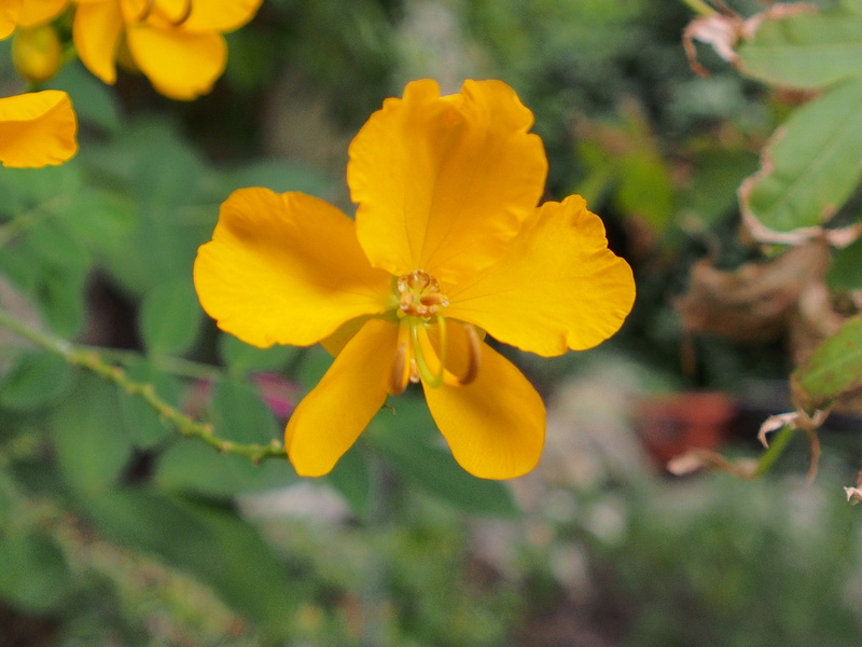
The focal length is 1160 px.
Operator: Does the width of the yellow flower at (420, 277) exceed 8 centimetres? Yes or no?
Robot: no
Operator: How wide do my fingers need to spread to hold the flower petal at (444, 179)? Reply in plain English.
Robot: Around 2.0 centimetres across.
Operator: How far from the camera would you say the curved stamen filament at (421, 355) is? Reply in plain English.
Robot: It's about 10.8 centimetres away.
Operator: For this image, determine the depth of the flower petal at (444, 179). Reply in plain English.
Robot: Approximately 10.6 centimetres.
